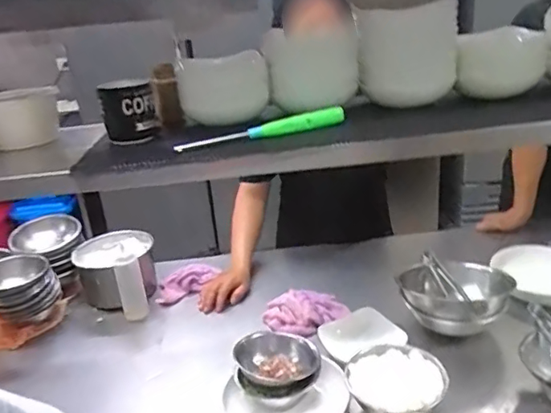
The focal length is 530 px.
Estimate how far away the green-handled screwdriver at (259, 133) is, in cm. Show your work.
Edge pixels: (173, 151), (345, 113)
Physical span across the line of sight ≈ 26.5 cm
Span in the image = √((345 - 173)² + (151 - 113)²) = 176 px
Distance from the camera = focal length × physical span / span in the image = 530 × 26.5 / 176 = 79.8 cm
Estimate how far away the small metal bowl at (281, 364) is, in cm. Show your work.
Edge pixels: (233, 359), (320, 359)
Physical span across the line of sight ≈ 16.2 cm
Span in the image = 320 - 233 = 87 px
Distance from the camera = focal length × physical span / span in the image = 530 × 16.2 / 87 = 98.7 cm
